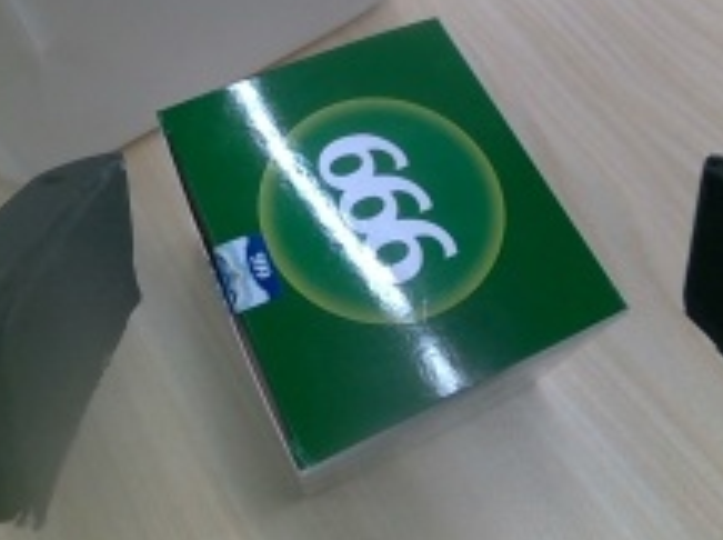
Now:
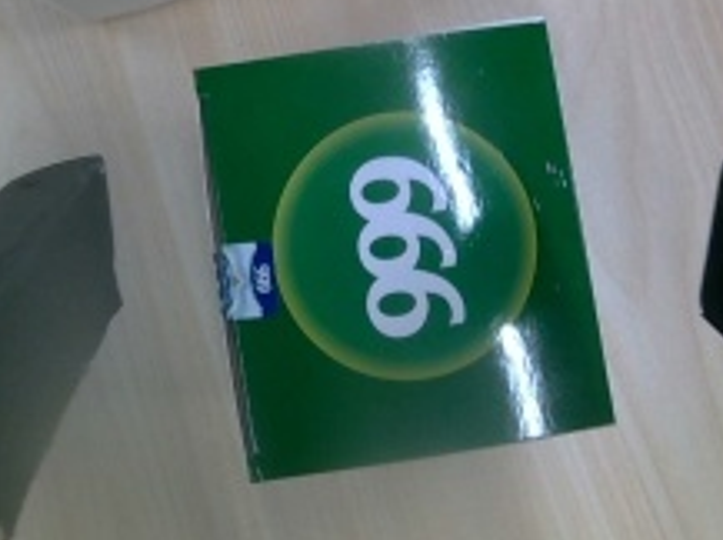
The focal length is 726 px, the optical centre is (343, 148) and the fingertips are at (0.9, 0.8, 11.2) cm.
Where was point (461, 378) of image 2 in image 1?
[473, 304]
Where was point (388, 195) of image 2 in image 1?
[354, 166]
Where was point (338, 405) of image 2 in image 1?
[361, 361]
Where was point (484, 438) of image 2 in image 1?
[513, 357]
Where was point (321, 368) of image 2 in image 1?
[336, 330]
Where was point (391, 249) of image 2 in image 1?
[371, 209]
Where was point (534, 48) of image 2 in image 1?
[441, 40]
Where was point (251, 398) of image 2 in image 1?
[271, 384]
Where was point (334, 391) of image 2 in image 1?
[355, 349]
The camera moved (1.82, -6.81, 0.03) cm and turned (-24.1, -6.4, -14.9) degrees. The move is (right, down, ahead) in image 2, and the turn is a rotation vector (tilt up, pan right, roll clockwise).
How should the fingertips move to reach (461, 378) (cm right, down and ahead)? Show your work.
Same point in image 1: (473, 304)
Lens distortion: small
With the camera's turn undone = (473, 304) rotated by (24.1, 6.4, 14.9) degrees = (552, 37)
Disparity in y = 37 - 378 = -341 px
Pixels from centre = 37 - 148 = -111 px
Depth = (focal length * move down - pixels from centre * move ahead) / disparity = (726 * (-6.81) - (-111) * 0.03) / (-341) = (-4944.06 - (-3.33)) / (-341) = -4940.73 / (-341) = 14.5 cm
Right of the camera = (x - centre x) * depth / focal length = (461 - 343) * 14.5 / 726 = 2.4 cm
Down from the camera = (y - centre y) * depth / focal length = (378 - 148) * 14.5 / 726 = 4.6 cm
Offset = (right, down, depth) - fingertips = (2.4, 4.6, 14.5) - (0.9, 0.8, 11.2) = (1.5, 3.8, 3.3) cm
Between the fingers? no
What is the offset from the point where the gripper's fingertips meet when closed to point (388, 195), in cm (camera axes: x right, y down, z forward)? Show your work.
Same point in image 1: (354, 166)
Lens distortion: small
With the camera's turn undone = (354, 166) rotated by (24.1, 6.4, 14.9) degrees = (477, -139)
Disparity in y = -139 - 195 = -334 px
Pixels from centre = -139 - 148 = -287 px
Depth = (focal length * move down - pixels from centre * move ahead) / disparity = (726 * (-6.81) - (-287) * 0.03) / (-334) = (-4944.06 - (-8.61)) / (-334) = -4935.45 / (-334) = 14.8 cm
Right of the camera = (x - centre x) * depth / focal length = (388 - 343) * 14.8 / 726 = 0.9 cm
Down from the camera = (y - centre y) * depth / focal length = (195 - 148) * 14.8 / 726 = 1.0 cm
Offset = (right, down, depth) - fingertips = (0.9, 1.0, 14.8) - (0.9, 0.8, 11.2) = (0.0, 0.2, 3.6) cm
Between the fingers? no
